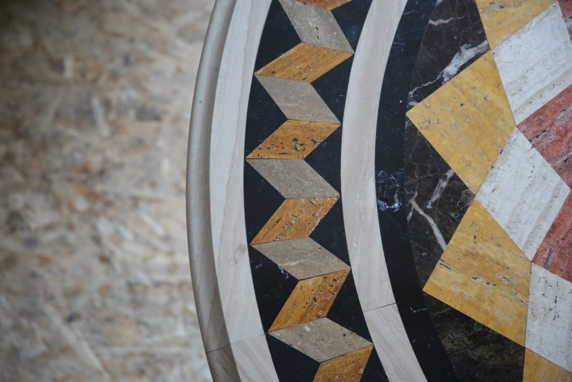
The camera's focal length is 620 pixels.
est. distance the yellow marble chevron at (304,63) to the dark brown marble segment at (430,201): 6.4 in
distance from camera to the yellow marble chevron at (304,63): 20.0 in
the gray travertine chevron at (321,339) z-depth: 19.6 in
